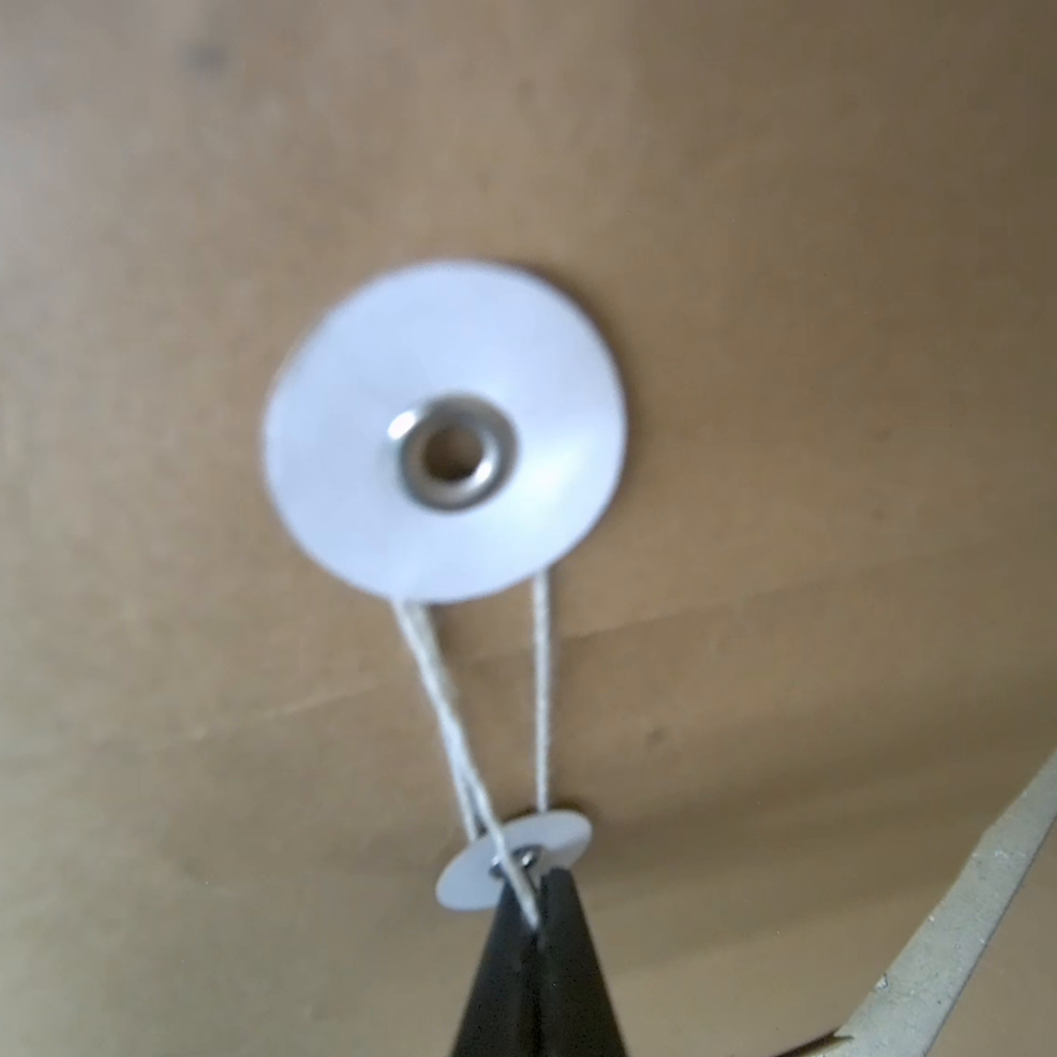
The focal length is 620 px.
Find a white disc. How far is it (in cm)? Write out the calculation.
Position in the image: (458, 340)
Edge pixels: (280, 514), (608, 350)
Span in the image = sqrt((608 - 280)^2 + (514 - 350)^2) = 367 px
True span ≈ 3.0 cm
Distance from the camera = focal length * true span / span in the image = 620 * 3.0 / 367 = 5.1 cm
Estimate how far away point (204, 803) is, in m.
0.070
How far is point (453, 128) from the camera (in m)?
0.040
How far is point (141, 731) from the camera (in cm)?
6.2
